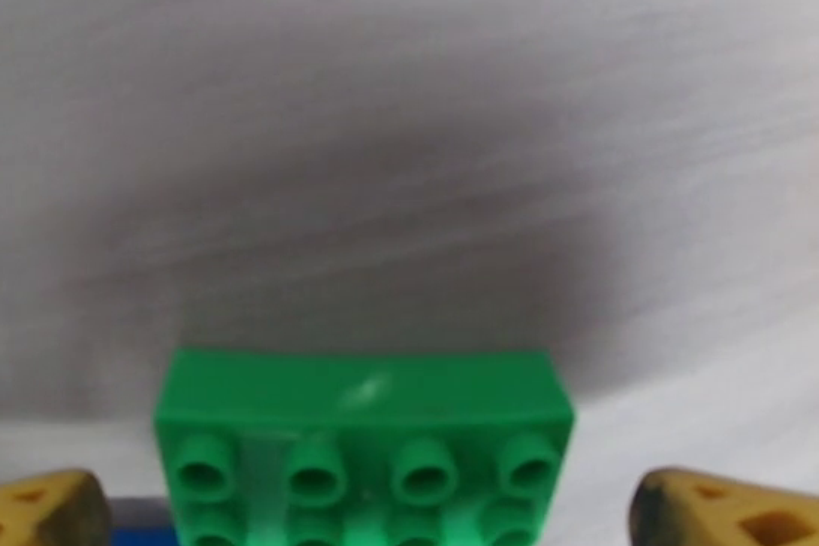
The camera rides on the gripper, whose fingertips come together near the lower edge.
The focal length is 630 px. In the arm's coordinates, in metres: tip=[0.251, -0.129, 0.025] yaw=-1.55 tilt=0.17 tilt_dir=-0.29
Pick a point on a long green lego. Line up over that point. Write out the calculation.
Long green lego: at (317, 462)
Spot straight below the gripper: (367, 521)
Gap right in the image ≈ -0.008 m
Gap up in the image ≈ 0.015 m
Image right, in the arm's axes = (cos(yaw), sin(yaw)) = (cos(-1.55), sin(-1.55)) = (0.021, -1.000)
Image up, in the arm's axes = (-sin(yaw), cos(yaw)) = (1.000, 0.021)
Move = gap right × image right + gap up × image up = -0.008 × (0.021, -1.000) + 0.015 × (1.000, 0.021) = (0.015, 0.008) m
Target = tip + move = (0.251, -0.129) + (0.015, 0.008) = (0.266, -0.121) m
Distance to move = √(0.015² + 0.008²) = 0.017 m
Lined up before moving (within 0.02 m)? 0.017 < 0.02, so yes
